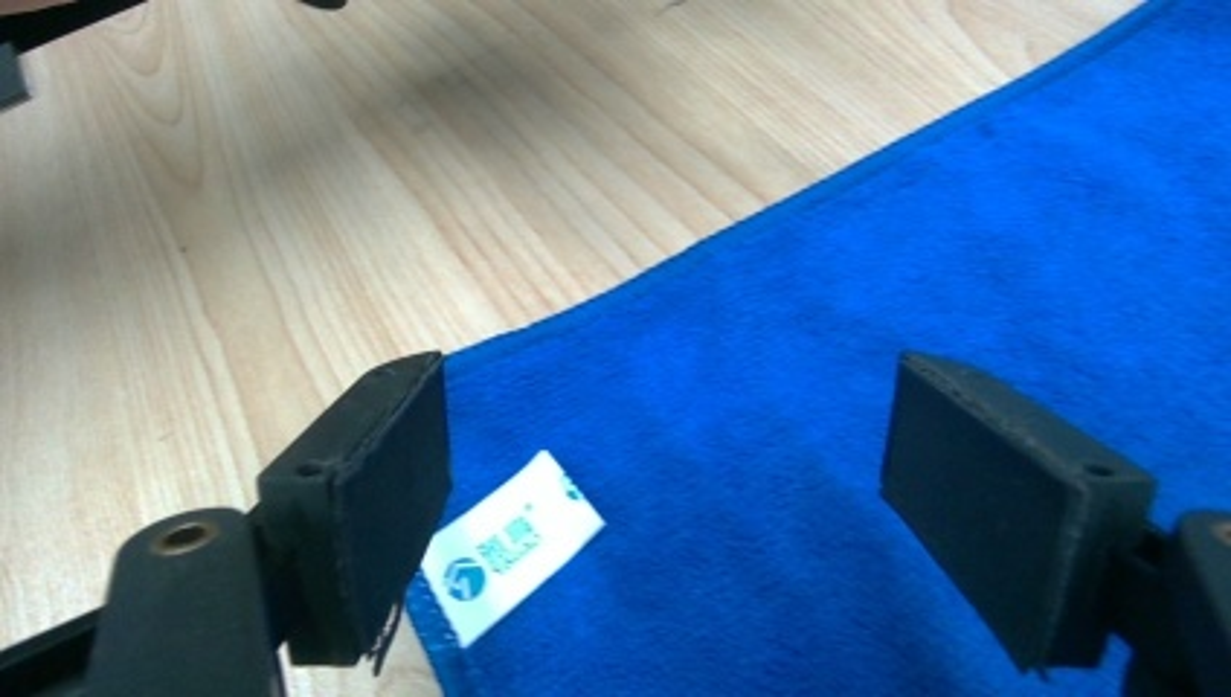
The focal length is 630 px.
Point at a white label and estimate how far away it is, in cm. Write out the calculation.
Position in the image: (509, 544)
Edge pixels: (440, 599), (576, 490)
Apparent size = √((576 − 440)² + (599 − 490)²) = 174 px
Physical size ≈ 3.4 cm
Depth = focal length × physical size ÷ apparent size = 630 × 3.4 ÷ 174 = 12.3 cm
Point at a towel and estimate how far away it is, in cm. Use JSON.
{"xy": [1011, 248], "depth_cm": 15.2}
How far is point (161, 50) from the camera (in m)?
0.252
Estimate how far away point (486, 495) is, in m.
0.137
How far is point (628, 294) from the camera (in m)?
0.160
